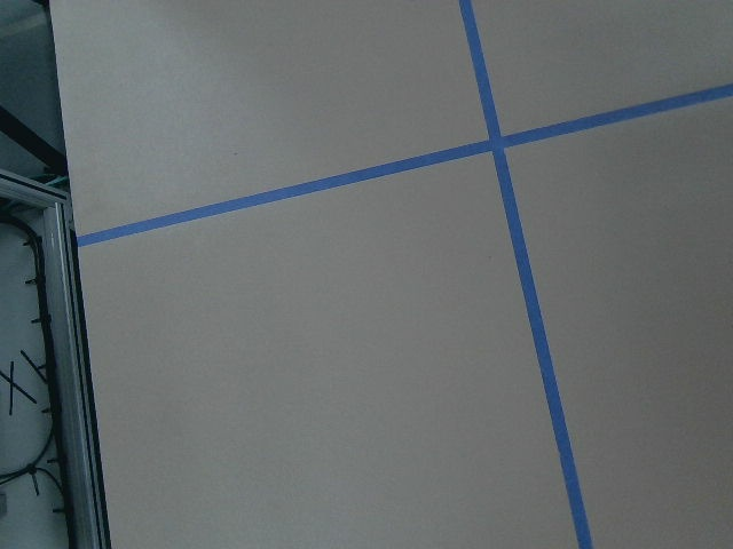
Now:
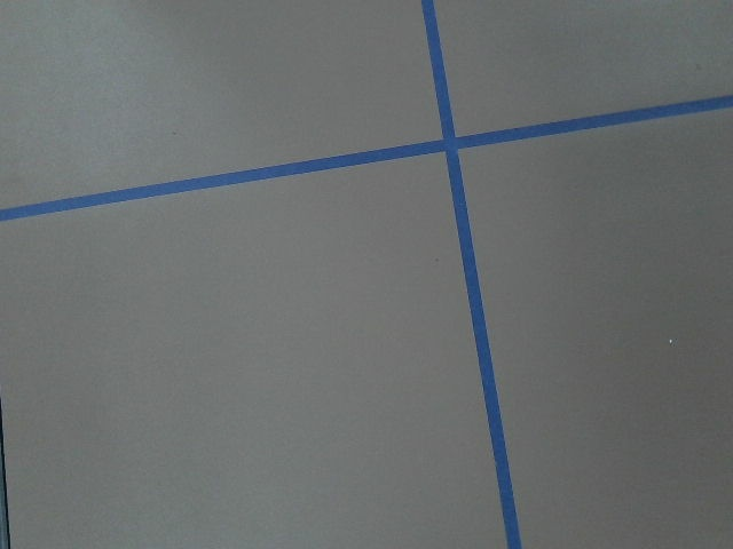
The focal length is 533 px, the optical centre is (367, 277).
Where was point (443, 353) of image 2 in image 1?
[501, 348]
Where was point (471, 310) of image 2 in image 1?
[526, 304]
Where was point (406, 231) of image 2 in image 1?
[457, 231]
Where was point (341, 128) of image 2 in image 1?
[390, 137]
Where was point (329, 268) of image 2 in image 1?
[385, 270]
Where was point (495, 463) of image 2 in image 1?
[559, 454]
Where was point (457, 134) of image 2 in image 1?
[503, 133]
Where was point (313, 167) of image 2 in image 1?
[365, 176]
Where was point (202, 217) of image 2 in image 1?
[264, 230]
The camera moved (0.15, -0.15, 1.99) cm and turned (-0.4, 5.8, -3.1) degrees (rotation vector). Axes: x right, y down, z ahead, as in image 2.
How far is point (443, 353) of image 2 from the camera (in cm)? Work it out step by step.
Match in image 1: (501, 348)
Lens distortion: small
With the camera's turn undone = (501, 348) rotated by (0.4, -5.8, 3.1) degrees = (441, 348)
Parallax in y = 348 − 353 = -5 px, too small to triangulate
Estimated depth ≈ 41.8 cm
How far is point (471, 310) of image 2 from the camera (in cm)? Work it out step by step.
Match in image 1: (526, 304)
Lens distortion: small
With the camera's turn undone = (526, 304) rotated by (0.4, -5.8, 3.1) degrees = (467, 307)
Parallax in x = 467 − 471 = -4 px, too small to triangulate
Estimated depth ≈ 42.0 cm
